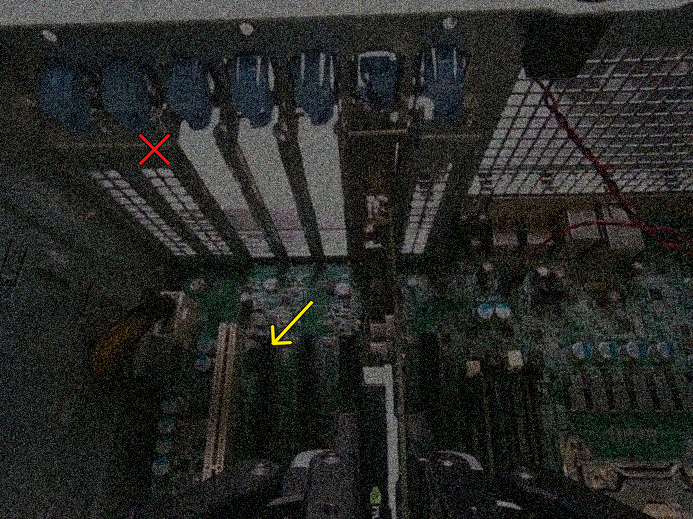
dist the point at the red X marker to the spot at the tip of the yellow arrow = 0.117m
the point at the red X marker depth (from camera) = 0.145m
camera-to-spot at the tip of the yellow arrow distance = 0.224m
